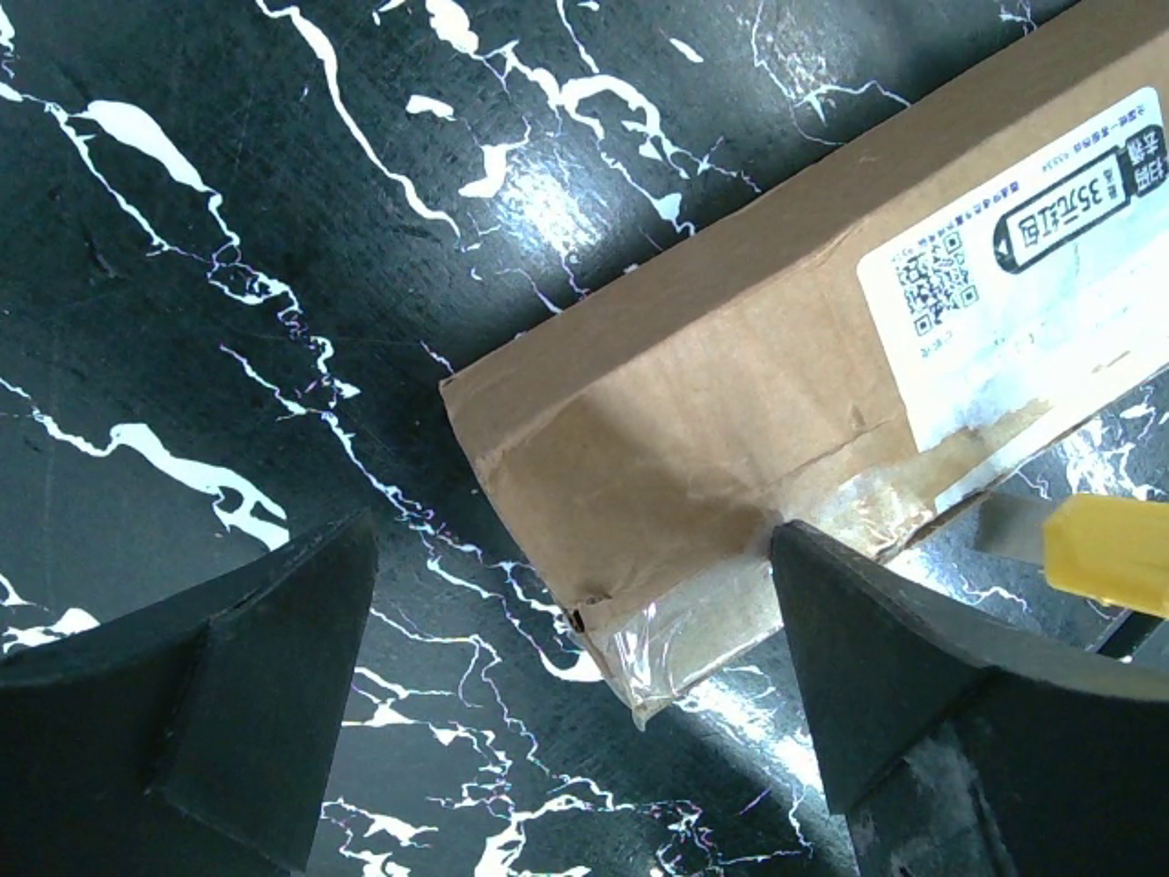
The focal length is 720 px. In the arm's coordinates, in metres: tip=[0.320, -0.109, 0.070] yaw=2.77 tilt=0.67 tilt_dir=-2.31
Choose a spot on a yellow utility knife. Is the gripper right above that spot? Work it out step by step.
Yellow utility knife: pixel (1105, 549)
Going straight down, the gripper lands at: (578, 537)
Gap right in the picture ≈ 0.089 m
Gap up in the picture ≈ 0.006 m
Picture right, in the arm's axes = (cos(yaw), sin(yaw)) = (cos(2.77), sin(2.77)) = (-0.932, 0.363)
Picture up, in the arm's axes = (-sin(yaw), cos(yaw)) = (-0.363, -0.932)
Move = gap right × picture right + gap up × picture up = 0.089 × (-0.932, 0.363) + 0.006 × (-0.363, -0.932) = (-0.085, 0.027) m
Goal = tip + move = (0.320, -0.109) + (-0.085, 0.027) = (0.235, -0.082) m
Length of the move = √((-0.085)² + 0.027²) = 0.089 m
Lined up (within 0.02 m)? 0.089 ≥ 0.02, so no
